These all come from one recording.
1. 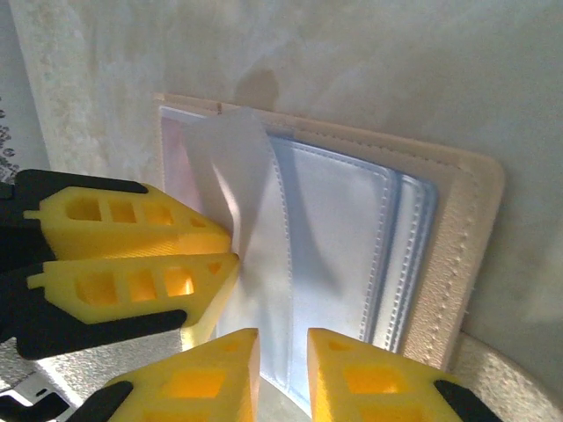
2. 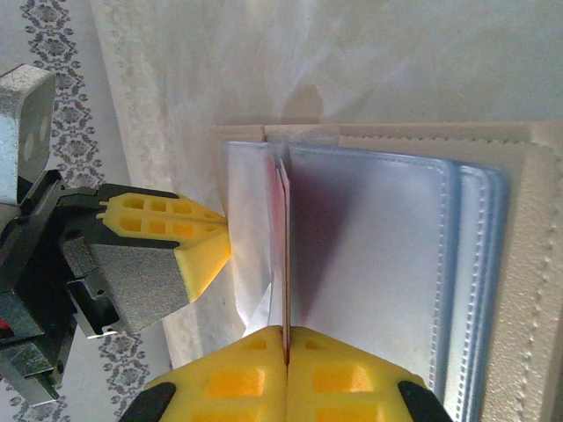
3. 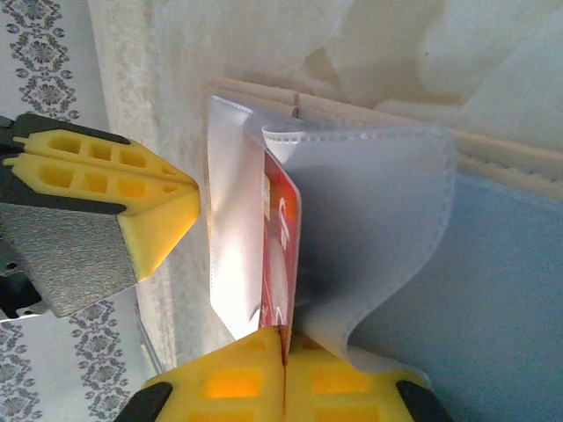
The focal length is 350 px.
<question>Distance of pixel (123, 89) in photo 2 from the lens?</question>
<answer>44.3 centimetres</answer>
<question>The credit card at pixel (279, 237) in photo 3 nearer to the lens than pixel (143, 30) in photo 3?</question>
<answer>yes</answer>
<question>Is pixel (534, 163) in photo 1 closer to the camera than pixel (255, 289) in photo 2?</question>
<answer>yes</answer>
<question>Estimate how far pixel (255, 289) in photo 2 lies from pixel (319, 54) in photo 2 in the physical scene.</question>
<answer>10.0 centimetres</answer>
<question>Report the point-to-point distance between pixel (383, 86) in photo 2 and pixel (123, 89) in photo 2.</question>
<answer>44.5 centimetres</answer>
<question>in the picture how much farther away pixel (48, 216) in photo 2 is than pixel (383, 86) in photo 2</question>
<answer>6.4 centimetres</answer>
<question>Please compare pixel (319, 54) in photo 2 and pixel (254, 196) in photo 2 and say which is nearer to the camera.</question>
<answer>pixel (319, 54) in photo 2</answer>
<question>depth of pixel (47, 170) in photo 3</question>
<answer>11.5 centimetres</answer>
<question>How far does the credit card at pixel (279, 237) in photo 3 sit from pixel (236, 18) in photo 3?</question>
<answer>8.3 centimetres</answer>
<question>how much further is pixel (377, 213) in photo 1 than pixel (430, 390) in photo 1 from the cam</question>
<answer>3.0 centimetres</answer>
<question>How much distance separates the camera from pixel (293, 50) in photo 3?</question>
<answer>9.4 centimetres</answer>
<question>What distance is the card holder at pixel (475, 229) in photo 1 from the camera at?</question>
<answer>7.3 centimetres</answer>
